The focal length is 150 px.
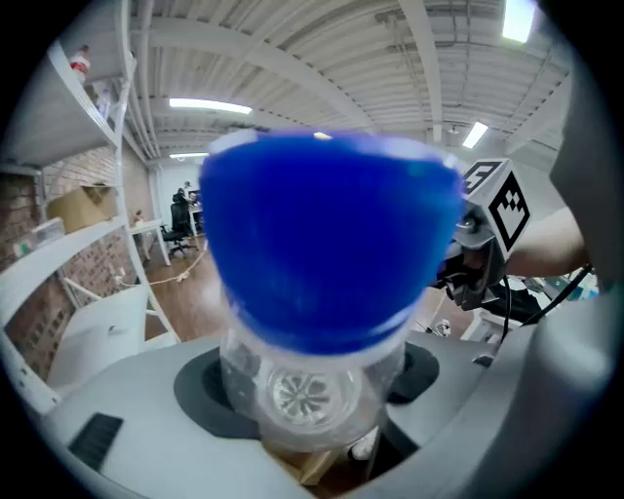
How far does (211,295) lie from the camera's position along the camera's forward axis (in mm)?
1369

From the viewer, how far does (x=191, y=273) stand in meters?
1.733

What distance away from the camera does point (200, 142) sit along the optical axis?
2.874m

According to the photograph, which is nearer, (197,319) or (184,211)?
(197,319)

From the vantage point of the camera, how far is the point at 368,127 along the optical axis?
8.660 ft

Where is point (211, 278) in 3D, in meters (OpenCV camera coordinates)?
(-1.313, 0.398, 1.677)

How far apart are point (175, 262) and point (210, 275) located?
3.294 feet

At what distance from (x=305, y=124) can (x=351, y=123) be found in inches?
45.10

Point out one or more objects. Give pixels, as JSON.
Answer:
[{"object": "bottle", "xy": [321, 254]}]

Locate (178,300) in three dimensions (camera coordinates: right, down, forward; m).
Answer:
(-1.437, 0.573, 1.217)

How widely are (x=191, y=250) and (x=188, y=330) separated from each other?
214.8cm

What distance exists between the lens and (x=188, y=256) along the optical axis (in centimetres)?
221.1

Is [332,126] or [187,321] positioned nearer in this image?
[187,321]

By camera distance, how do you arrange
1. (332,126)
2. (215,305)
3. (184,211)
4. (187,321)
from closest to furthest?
(187,321), (215,305), (184,211), (332,126)

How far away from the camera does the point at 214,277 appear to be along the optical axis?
1.701 metres

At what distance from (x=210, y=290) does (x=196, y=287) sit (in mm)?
239

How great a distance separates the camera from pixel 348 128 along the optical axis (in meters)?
3.142

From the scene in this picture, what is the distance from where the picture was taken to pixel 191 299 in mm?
1266
